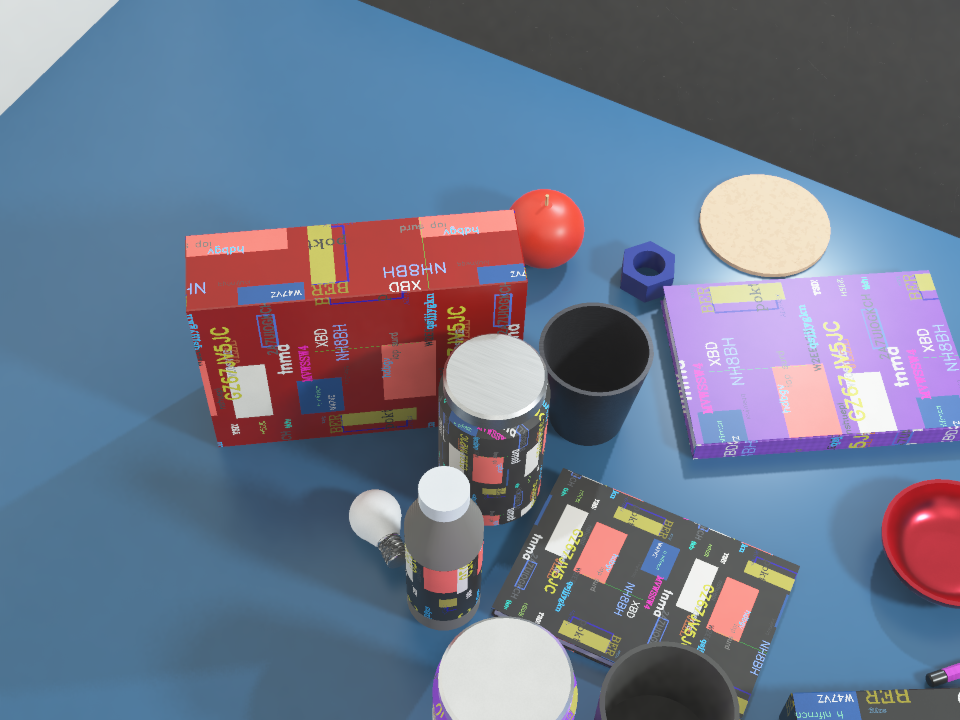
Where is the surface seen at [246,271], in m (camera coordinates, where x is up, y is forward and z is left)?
(0.055, 0.897, 0.145)

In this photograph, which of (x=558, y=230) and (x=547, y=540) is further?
(x=558, y=230)

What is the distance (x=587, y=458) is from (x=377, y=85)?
1.308 feet

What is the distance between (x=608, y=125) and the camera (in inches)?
47.13

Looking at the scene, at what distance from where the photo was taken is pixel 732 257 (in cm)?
111.4

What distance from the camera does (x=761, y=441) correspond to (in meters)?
1.003

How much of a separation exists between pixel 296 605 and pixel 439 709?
0.596 feet

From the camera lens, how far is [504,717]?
2.537ft

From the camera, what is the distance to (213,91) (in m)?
1.209

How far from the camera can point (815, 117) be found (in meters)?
1.401

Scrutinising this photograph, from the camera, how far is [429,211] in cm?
113.9

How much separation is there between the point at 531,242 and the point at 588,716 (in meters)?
0.353

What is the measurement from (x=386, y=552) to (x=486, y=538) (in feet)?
0.240

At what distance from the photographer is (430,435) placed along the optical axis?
1.020 meters

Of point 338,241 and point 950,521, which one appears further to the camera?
point 950,521

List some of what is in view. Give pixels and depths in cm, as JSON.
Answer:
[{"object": "bulb", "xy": [379, 524], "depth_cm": 94.5}, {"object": "nut", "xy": [651, 260], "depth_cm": 110.3}]

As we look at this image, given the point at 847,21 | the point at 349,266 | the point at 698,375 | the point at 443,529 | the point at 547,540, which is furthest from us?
the point at 847,21

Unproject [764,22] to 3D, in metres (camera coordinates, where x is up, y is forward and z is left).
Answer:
(0.315, 1.346, -0.266)
